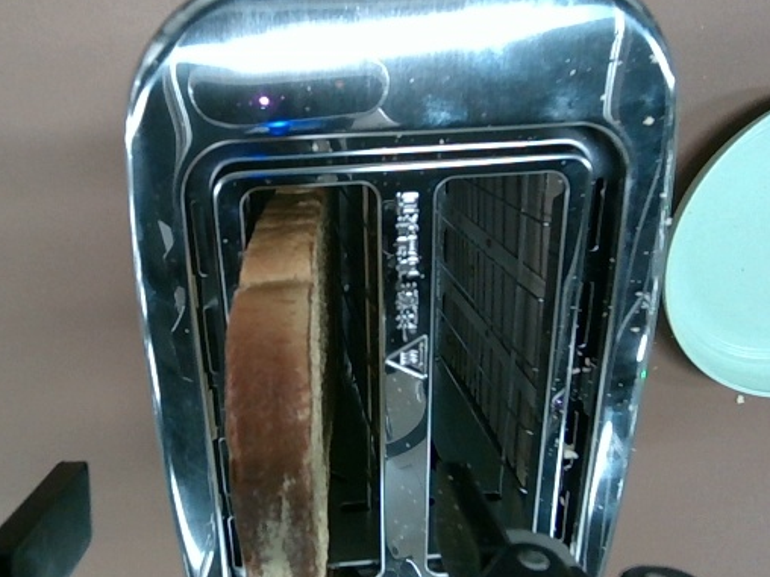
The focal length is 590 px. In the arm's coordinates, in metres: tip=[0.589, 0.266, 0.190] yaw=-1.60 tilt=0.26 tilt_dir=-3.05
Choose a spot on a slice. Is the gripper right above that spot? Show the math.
Slice: at (278, 430)
Going straight down, the gripper lands at: (265, 473)
Offset right in the picture ≈ 0.005 m
Offset up in the picture ≈ 0.037 m
Picture right, in the arm's axes = (cos(yaw), sin(yaw)) = (cos(-1.60), sin(-1.60)) = (-0.029, -1.000)
Picture up, in the arm's axes = (-sin(yaw), cos(yaw)) = (1.000, -0.029)
Move = offset right × picture right + offset up × picture up = 0.005 × (-0.029, -1.000) + 0.037 × (1.000, -0.029) = (0.037, -0.006) m
New position = tip + move = (0.589, 0.266) + (0.037, -0.006) = (0.626, 0.260) m
Length of the move = √(0.037² + (-0.006)²) = 0.037 m
Lined up (within 0.02 m)? 0.037 ≥ 0.02, so no
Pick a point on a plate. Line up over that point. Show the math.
Plate: at (723, 279)
Going straight down, the gripper lands at: (265, 473)
Offset right in the picture ≈ 0.281 m
Offset up in the picture ≈ -0.030 m (measured parallel to the ground, though from here the point appears above the landing spot)
Picture right, in the arm's axes = (cos(yaw), sin(yaw)) = (cos(-1.60), sin(-1.60)) = (-0.029, -1.000)
Picture up, in the arm's axes = (-sin(yaw), cos(yaw)) = (1.000, -0.029)
Move = offset right × picture right + offset up × picture up = 0.281 × (-0.029, -1.000) + (-0.030) × (1.000, -0.029) = (-0.038, -0.280) m
New position = tip + move = (0.589, 0.266) + (-0.038, -0.280) = (0.551, -0.014) m
Length of the move = √((-0.038)² + (-0.280)²) = 0.283 m
Already lined up (within 0.02 m)? 0.283 ≥ 0.02, so no
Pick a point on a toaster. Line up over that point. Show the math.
Toaster: at (476, 100)
Going straight down, the gripper lands at: (265, 473)
Offset right in the picture ≈ 0.056 m
Offset up in the picture ≈ 0.100 m
Picture right, in the arm's axes = (cos(yaw), sin(yaw)) = (cos(-1.60), sin(-1.60)) = (-0.029, -1.000)
Picture up, in the arm's axes = (-sin(yaw), cos(yaw)) = (1.000, -0.029)
Move = offset right × picture right + offset up × picture up = 0.056 × (-0.029, -1.000) + 0.100 × (1.000, -0.029) = (0.098, -0.059) m
New position = tip + move = (0.589, 0.266) + (0.098, -0.059) = (0.687, 0.207) m
Length of the move = √(0.098² + (-0.059)²) = 0.114 m
Already lined up (within 0.02 m)? 0.114 ≥ 0.02, so no
